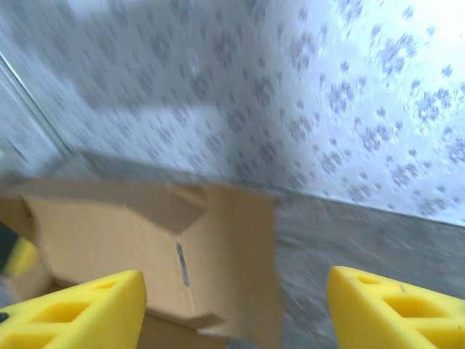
TCP approach distance the tan-brown cardboard paper box at (200, 241) - 0.10m
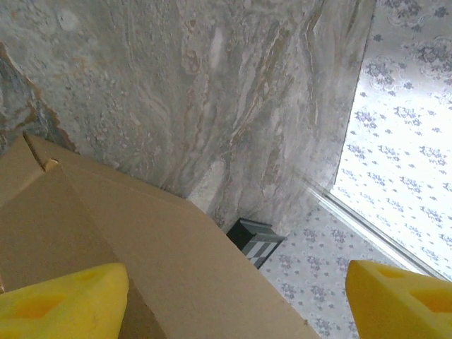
TCP approach distance the cardboard at (74, 215) - 0.04m
